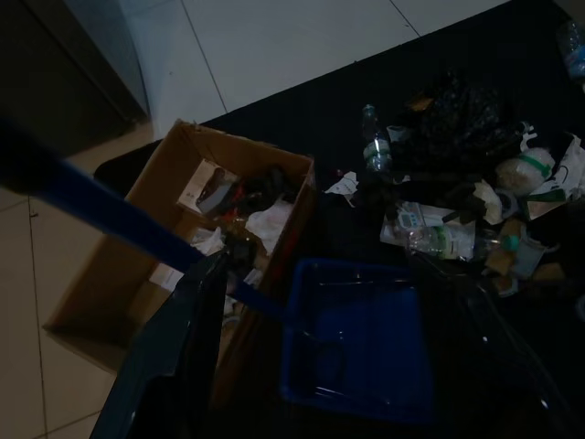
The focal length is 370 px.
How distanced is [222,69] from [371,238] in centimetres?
51.8

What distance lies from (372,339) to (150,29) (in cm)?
89.7

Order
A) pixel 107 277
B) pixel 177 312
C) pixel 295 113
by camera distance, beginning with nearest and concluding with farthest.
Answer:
pixel 177 312 → pixel 107 277 → pixel 295 113

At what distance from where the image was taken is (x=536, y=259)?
1.818 ft

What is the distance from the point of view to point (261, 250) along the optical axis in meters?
0.632

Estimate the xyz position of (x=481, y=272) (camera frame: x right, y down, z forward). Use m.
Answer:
(0.296, 0.080, 0.566)

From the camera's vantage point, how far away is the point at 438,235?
1.831 ft

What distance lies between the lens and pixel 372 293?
58.3 centimetres

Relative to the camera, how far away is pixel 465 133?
58.8 centimetres

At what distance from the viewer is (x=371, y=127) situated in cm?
66.8

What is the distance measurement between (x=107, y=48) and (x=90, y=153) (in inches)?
8.76

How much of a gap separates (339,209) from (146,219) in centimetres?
51.5

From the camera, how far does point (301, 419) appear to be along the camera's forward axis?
1.742 feet

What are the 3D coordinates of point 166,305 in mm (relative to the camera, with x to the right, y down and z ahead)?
(-28, 19, 82)

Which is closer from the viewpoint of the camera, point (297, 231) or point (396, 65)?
point (297, 231)

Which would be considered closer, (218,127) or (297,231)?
(297,231)

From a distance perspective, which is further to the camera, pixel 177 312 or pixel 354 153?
pixel 354 153

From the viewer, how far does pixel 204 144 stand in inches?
25.43

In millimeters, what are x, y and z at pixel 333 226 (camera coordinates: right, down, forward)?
(72, 9, 638)

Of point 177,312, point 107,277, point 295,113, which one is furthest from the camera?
point 295,113

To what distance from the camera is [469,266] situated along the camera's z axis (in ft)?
1.887

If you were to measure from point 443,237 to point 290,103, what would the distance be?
404mm

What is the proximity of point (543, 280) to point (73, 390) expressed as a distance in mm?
777
